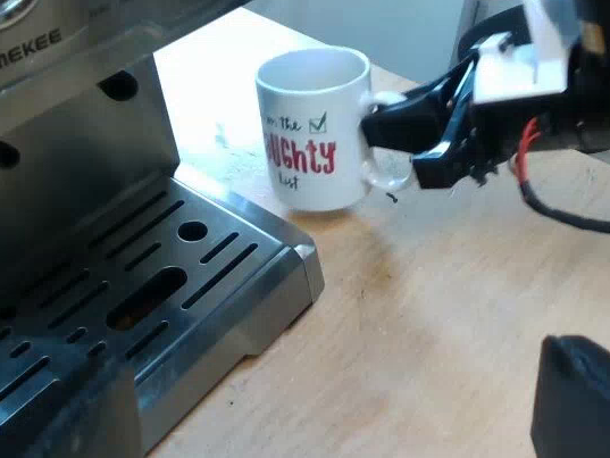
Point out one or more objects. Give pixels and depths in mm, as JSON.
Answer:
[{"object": "espresso machine", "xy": [46, 101], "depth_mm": 236}, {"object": "wooden table", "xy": [454, 317], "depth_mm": 471}]

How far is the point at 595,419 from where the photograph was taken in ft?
0.318

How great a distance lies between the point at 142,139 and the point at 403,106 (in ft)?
0.551

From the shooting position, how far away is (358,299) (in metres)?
0.478

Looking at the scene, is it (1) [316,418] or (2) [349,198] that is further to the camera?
(2) [349,198]

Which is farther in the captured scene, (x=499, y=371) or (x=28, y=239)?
(x=499, y=371)

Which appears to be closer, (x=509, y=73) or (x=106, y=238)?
(x=509, y=73)

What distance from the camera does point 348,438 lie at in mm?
401

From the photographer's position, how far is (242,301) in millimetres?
400

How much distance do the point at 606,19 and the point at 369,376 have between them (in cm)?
24.1

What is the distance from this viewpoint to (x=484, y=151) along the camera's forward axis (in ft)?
1.284

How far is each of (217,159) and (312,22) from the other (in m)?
0.976

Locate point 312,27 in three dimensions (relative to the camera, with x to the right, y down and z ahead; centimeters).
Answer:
(1.7, -42.8, 148.1)

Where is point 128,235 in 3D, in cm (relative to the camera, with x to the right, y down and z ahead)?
(-10.9, 0.4, 42.9)

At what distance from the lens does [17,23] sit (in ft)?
0.703

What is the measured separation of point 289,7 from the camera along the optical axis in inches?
58.08

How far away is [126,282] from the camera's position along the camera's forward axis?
0.402 m

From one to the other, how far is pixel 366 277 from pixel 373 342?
0.057 m
